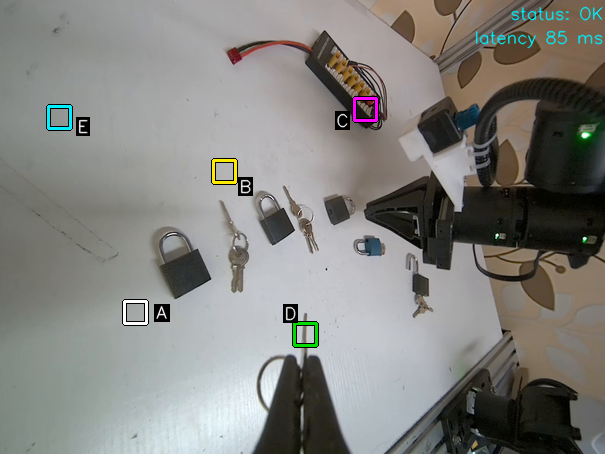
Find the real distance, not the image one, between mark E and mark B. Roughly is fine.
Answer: 13 cm
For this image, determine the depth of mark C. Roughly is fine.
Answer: 41 cm
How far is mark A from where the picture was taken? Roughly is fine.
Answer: 20 cm
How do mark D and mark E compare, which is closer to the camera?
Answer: mark E
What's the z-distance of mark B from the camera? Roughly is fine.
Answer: 26 cm
